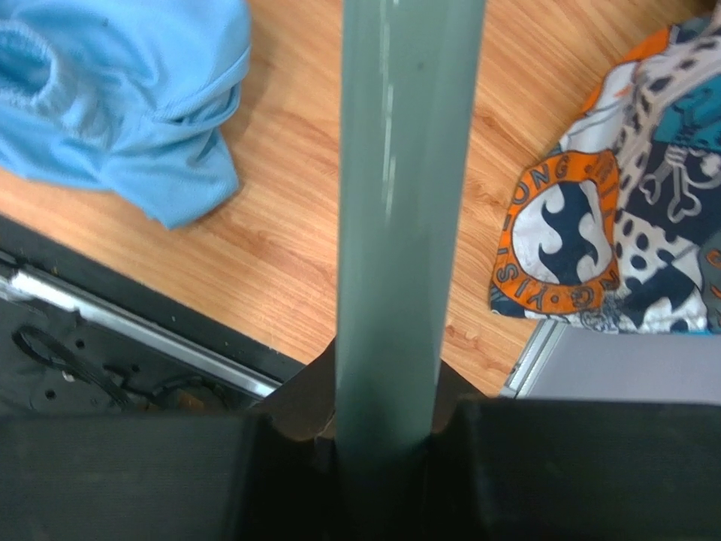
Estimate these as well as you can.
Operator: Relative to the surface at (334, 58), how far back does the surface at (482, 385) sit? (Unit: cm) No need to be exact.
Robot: 7
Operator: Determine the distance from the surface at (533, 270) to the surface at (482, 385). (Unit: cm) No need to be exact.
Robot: 12
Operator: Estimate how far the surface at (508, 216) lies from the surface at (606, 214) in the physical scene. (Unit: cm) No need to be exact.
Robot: 8
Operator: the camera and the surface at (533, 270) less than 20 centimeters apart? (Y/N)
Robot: N
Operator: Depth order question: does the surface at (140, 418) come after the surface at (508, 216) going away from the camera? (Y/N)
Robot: N
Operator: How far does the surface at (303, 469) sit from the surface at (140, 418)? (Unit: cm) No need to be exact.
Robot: 2
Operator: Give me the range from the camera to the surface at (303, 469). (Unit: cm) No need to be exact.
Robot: 5
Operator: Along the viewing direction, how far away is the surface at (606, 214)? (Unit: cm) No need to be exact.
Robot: 37
